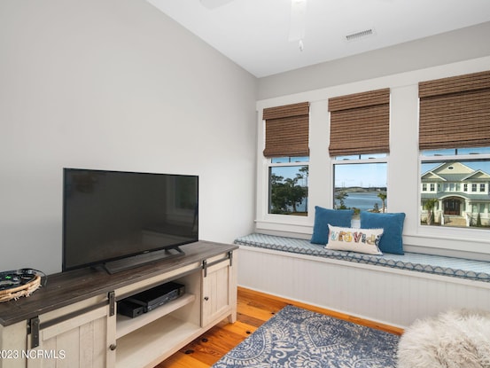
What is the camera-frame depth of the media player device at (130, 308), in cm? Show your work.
Opposite edges: (117, 303), (143, 311)
True size parallel to the image plane ≈ 17.9 cm
Size in pixels = √((143 − 117)² + (311 − 303)²) = 27 px
Focal length ≈ 270 px
Distance = focal length × true size ÷ size in pixels = 270 × 17.9 ÷ 27 = 179.0 cm
